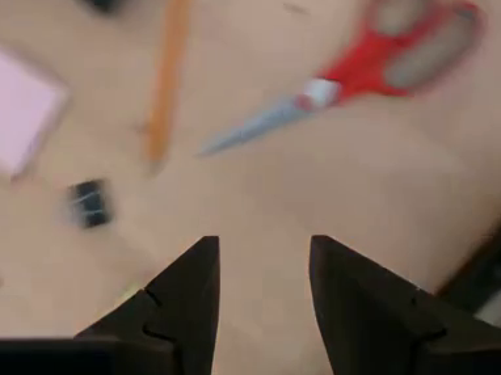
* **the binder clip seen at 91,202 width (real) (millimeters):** 26
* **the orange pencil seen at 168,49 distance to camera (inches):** 12
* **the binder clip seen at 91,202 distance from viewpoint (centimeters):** 31
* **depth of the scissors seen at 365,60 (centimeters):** 28
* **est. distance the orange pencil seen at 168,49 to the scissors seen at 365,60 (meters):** 0.13
